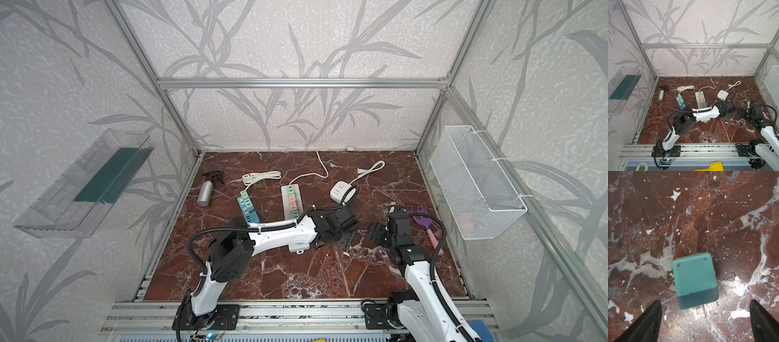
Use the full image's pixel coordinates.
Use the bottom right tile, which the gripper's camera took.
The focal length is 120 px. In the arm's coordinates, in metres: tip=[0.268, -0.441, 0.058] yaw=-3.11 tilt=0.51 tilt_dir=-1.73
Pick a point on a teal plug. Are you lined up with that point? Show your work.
Teal plug: at (695, 281)
Going straight down, the gripper lands at: (703, 298)
Offset right in the picture ≈ -0.008 m
Offset up in the picture ≈ 0.015 m
Picture right, in the arm's axes = (cos(yaw), sin(yaw)) = (cos(-3.11), sin(-3.11)) = (-1.000, -0.032)
Picture up, in the arm's axes = (-sin(yaw), cos(yaw)) = (0.032, -1.000)
Move = offset right × picture right + offset up × picture up = -0.008 × (-1.000, -0.032) + 0.015 × (0.032, -1.000) = (0.008, -0.015) m
Target = tip + move = (0.268, -0.441) + (0.008, -0.015) = (0.276, -0.456) m
Length of the move = √(0.008² + (-0.015)²) = 0.017 m
Lined up (within 0.02 m)? 0.017 < 0.02, so yes
